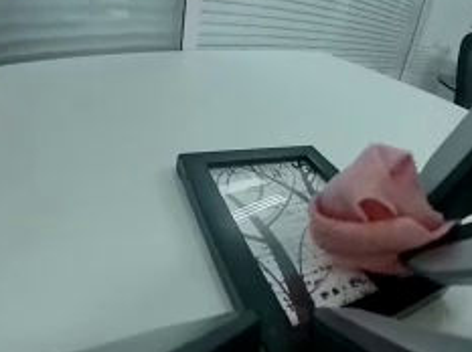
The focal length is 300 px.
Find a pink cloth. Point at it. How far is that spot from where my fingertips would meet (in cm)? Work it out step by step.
Where the fingertips would meet: pixel (292, 289), depth ≈ 11.0 cm
Pink cloth: pixel (373, 213), depth ≈ 11.3 cm
Forward = object depth - fingertip depth = 11.3 - 11.0 = 0.3 cm
Right of the fingertips ≈ 3.1 cm
Down from the fingertips ≈ -2.9 cm
Total distance = √(forward² + right² + down²) = √(0.3² + 3.1² + (-2.9)²) = 4.3 cm
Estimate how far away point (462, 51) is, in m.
0.88
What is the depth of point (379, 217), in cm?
11.2
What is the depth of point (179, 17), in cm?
52.0
